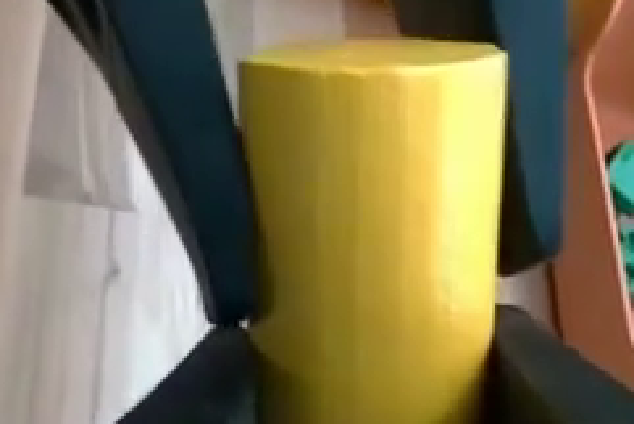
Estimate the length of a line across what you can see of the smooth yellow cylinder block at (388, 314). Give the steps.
Real span ~ 2.5 cm
Edge pixels: (261, 314), (493, 314)
Span in pixels = 493 - 261 = 232 px
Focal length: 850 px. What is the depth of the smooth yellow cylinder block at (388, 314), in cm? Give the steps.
Distance = focal length * real span / span in pixels = 850 * 2.5 / 232 = 9.2 cm
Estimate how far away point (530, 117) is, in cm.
9.9
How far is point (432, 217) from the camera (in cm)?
8.7
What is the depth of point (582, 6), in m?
0.386
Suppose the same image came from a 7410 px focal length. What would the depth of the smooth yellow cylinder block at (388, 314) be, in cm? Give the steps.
Distance = focal length * real span / span in pixels = 7410 * 2.5 / 232 = 79.8 cm
